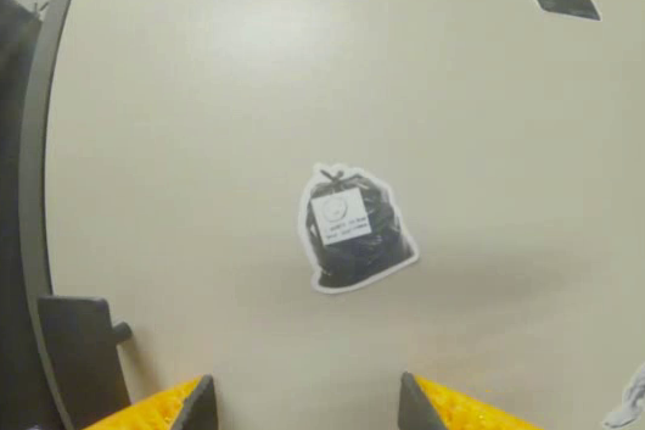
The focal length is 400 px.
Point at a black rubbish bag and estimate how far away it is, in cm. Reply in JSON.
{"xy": [362, 245], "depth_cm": 14.8}
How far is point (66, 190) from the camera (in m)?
0.153
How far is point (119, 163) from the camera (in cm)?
15.2
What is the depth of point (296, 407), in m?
0.147
